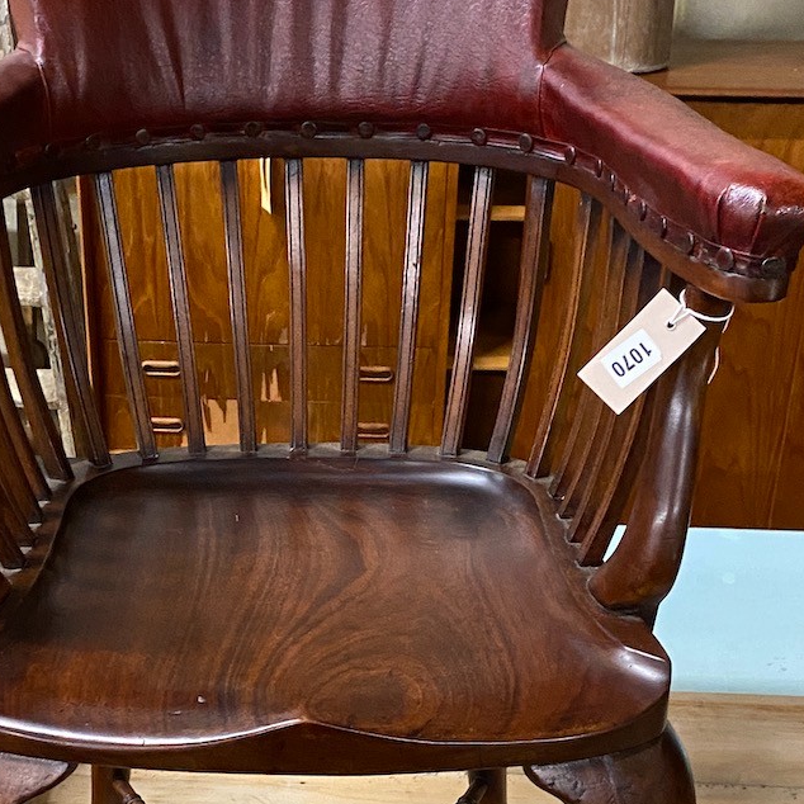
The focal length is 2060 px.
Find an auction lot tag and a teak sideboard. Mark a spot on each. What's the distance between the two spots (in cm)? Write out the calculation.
Auction lot tag: at (642, 350), depth ≈ 128.0 cm
Teak sideboard: at (791, 367), depth ≈ 279.9 cm
Difference across the image ≈ 49.4 cm
Depth difference = 279.9 - 128.0 = 151.9 cm
Distance = sqrt(difference across the image^2 + depth difference^2) = sqrt(49.4^2 + 151.9^2) = 159.7 cm
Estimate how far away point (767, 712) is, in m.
1.958
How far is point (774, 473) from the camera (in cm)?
288.4
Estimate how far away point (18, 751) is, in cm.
129.0
